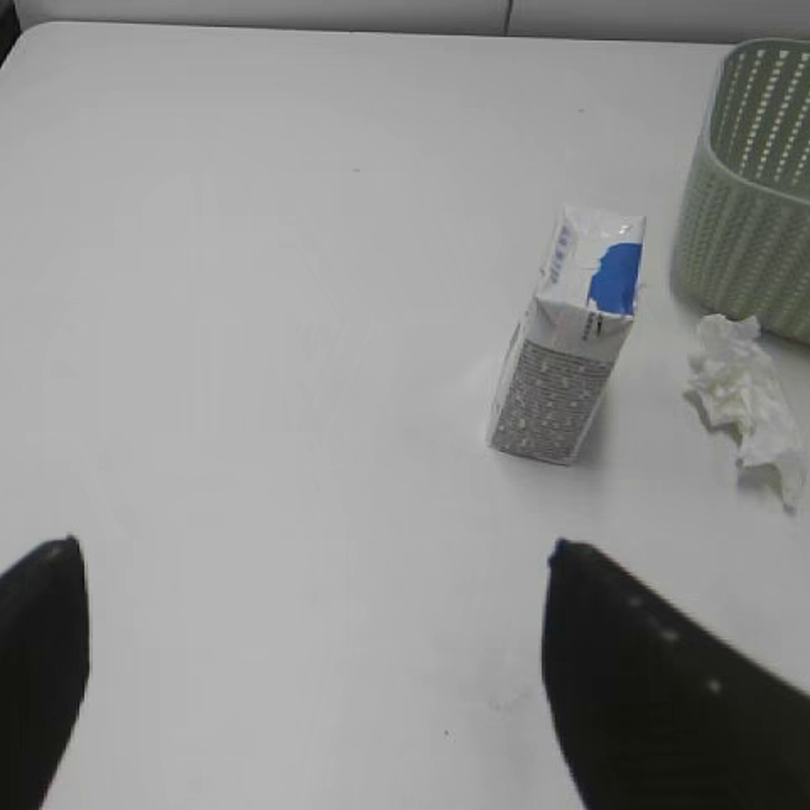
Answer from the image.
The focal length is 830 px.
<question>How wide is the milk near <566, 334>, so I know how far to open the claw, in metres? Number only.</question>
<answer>0.039</answer>
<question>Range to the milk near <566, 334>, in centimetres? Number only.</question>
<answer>33.6</answer>
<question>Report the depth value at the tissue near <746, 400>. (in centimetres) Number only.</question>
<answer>40.1</answer>
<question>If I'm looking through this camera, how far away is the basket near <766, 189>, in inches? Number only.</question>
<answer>15.1</answer>
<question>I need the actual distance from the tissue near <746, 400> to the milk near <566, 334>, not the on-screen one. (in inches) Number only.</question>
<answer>5.0</answer>
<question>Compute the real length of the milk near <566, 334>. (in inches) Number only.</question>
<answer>4.7</answer>
